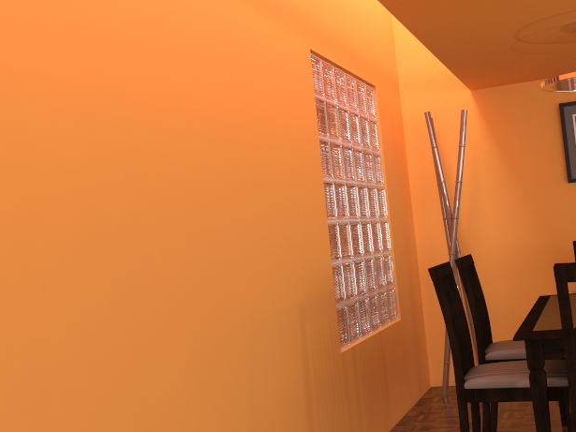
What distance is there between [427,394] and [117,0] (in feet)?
10.9

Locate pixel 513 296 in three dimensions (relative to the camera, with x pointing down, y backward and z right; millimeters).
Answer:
(465, -4737, 1301)

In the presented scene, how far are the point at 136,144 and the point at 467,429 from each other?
155 cm

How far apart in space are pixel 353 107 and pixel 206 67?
1.63 m

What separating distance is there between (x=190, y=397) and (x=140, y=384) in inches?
9.6

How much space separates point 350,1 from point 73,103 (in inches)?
101

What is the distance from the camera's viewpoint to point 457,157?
4843mm

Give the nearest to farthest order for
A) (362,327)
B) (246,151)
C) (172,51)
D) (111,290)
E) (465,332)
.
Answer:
(111,290), (172,51), (246,151), (465,332), (362,327)

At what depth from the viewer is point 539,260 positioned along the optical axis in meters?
4.68

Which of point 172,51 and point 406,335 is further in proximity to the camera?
point 406,335

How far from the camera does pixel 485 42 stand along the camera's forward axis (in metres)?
3.57

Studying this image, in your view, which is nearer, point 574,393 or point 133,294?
point 133,294

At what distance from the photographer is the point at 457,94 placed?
4842 mm

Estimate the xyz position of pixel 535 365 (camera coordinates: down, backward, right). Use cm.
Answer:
(47, -258, 78)

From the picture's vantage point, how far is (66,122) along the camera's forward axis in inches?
69.8

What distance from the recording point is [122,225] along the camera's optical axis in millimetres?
1937

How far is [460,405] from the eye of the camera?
2834 mm

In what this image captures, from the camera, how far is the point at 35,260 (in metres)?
1.64

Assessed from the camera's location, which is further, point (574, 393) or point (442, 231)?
point (442, 231)

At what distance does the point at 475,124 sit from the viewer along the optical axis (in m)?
4.80

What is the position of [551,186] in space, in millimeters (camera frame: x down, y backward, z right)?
(-170, -4656, 1500)

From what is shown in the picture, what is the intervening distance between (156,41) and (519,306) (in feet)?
10.5

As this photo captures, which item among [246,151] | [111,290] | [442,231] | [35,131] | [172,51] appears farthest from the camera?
[442,231]
